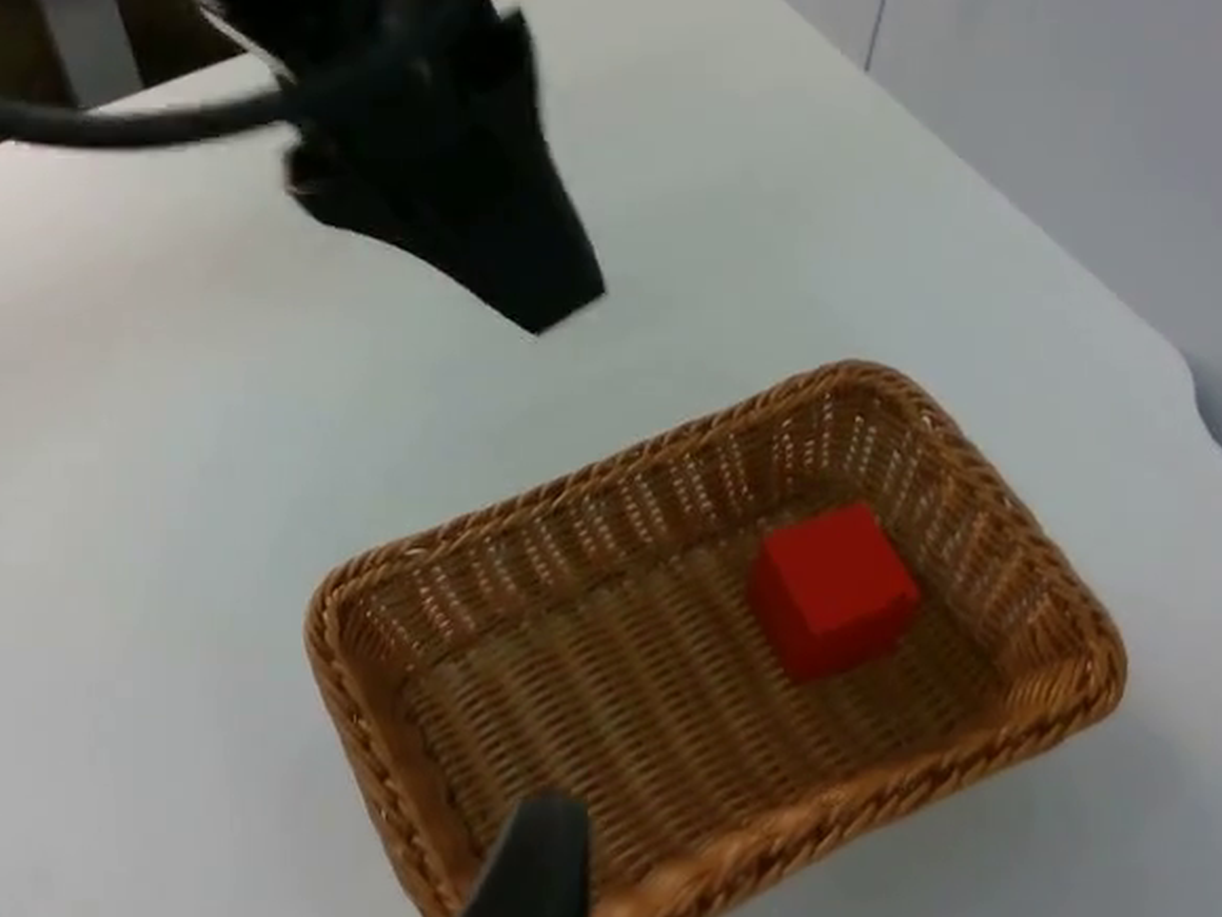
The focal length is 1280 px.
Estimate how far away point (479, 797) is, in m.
0.527
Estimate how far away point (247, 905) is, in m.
0.517
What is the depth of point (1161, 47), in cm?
60.7
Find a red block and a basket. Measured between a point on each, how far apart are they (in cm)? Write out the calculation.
Red block: at (835, 595), depth ≈ 51.9 cm
Basket: at (559, 641), depth ≈ 56.6 cm
Offset in the image plane ≈ 11.4 cm
Depth offset = 56.6 − 51.9 = 4.7 cm
Straight-line distance = √(offset in the image plane² + depth offset²) = √(11.4² + 4.7²) = 12.3 cm
